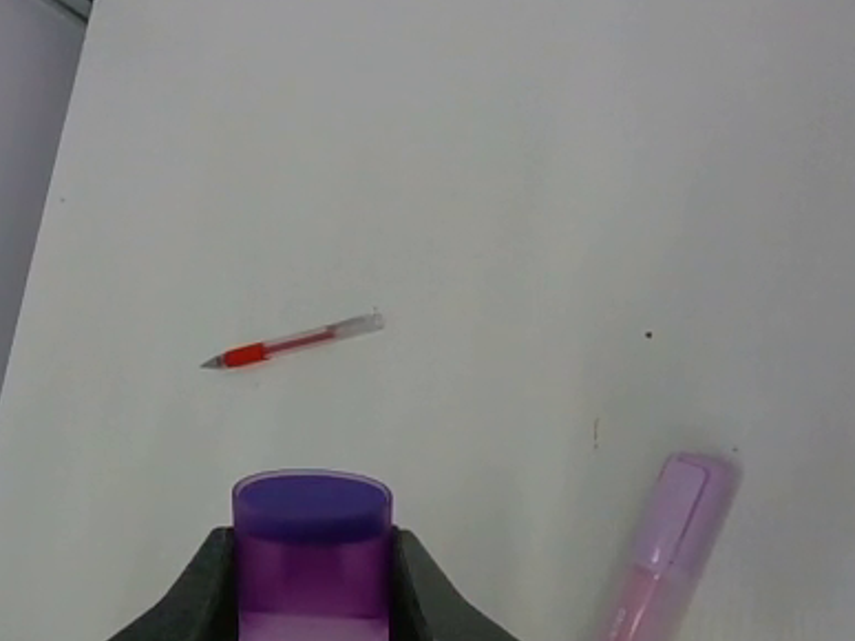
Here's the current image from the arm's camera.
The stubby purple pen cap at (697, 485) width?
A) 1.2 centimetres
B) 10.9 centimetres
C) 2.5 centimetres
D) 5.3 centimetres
C
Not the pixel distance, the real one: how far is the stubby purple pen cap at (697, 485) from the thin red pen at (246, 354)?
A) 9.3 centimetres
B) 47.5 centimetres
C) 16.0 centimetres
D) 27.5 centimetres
D
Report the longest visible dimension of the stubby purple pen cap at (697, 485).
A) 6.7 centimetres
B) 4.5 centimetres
B
